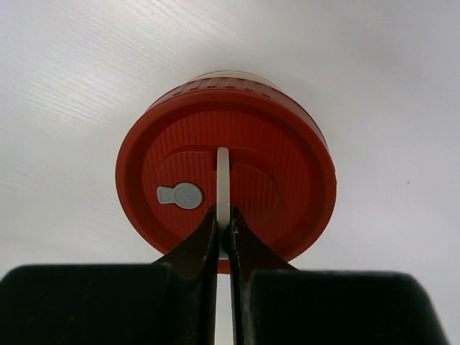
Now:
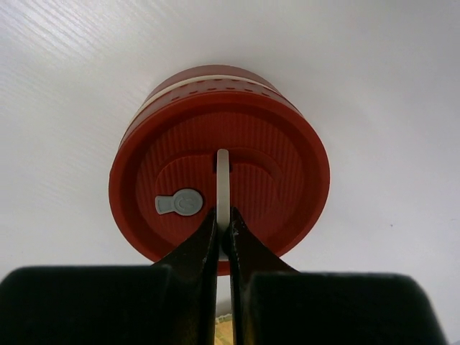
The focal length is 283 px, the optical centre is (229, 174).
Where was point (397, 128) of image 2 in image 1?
[378, 87]
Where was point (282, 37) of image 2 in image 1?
[259, 34]
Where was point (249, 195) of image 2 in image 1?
moved
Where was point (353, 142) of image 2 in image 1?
[343, 108]
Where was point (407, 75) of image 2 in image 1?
[370, 39]
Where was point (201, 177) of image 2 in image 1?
moved
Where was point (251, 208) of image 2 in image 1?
moved
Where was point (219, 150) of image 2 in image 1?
moved
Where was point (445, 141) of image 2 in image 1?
[428, 89]
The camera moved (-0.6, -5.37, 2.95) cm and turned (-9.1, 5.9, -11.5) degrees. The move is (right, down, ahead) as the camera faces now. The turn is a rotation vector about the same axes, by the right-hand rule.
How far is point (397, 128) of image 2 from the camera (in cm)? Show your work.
In image 1: (378, 87)
Lens distortion: small
Without the rotation = (378, 87) rotated by (9.1, -5.9, 11.5) degrees = (368, 71)
Disparity in y = 71 - 128 = -57 px
Pixels from centre = 71 - 174 = -103 px
Depth = (focal length × move down - pixels from centre × move ahead) / disparity = (283 × (-5.37) - (-103) × 2.95) / (-57) = (-1519.71 - (-303.85)) / (-57) = -1215.86 / (-57) = 21.3 cm
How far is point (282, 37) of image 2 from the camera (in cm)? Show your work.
In image 1: (259, 34)
Lens distortion: small
Without the rotation = (259, 34) rotated by (9.1, -5.9, 11.5) degrees = (266, -18)
Disparity in y = -18 - 37 = -55 px
Pixels from centre = -18 - 174 = -192 px
Depth = (focal length × move down - pixels from centre × move ahead) / disparity = (283 × (-5.37) - (-192) × 2.95) / (-55) = (-1519.71 - (-566.4)) / (-55) = -953.31 / (-55) = 17.3 cm
